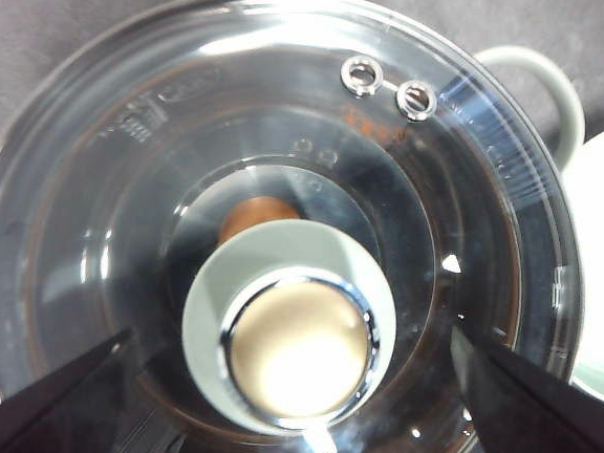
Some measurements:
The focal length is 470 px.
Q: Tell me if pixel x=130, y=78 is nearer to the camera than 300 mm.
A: Yes.
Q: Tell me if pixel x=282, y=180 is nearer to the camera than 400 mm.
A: Yes.
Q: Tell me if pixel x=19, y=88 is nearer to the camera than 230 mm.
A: No.
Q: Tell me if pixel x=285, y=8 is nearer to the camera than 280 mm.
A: Yes.
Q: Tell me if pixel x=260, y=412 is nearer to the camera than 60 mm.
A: No.
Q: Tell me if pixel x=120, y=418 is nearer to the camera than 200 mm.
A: Yes.
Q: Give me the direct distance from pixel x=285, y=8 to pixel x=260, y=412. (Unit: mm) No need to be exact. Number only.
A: 144
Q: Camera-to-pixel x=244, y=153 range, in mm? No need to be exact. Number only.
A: 276
